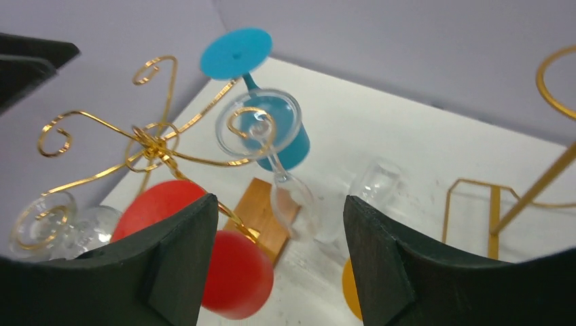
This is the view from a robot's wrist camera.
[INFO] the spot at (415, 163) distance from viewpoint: 54.5 cm
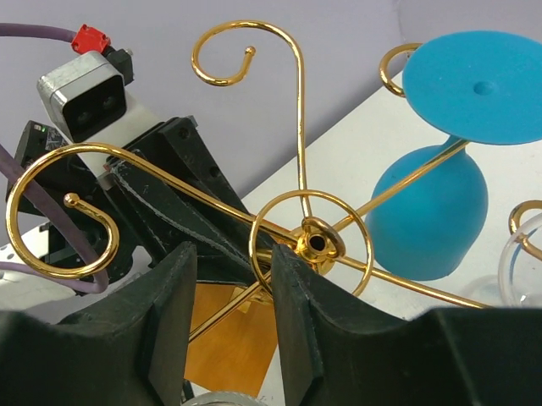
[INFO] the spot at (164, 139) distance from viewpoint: 23.4 cm
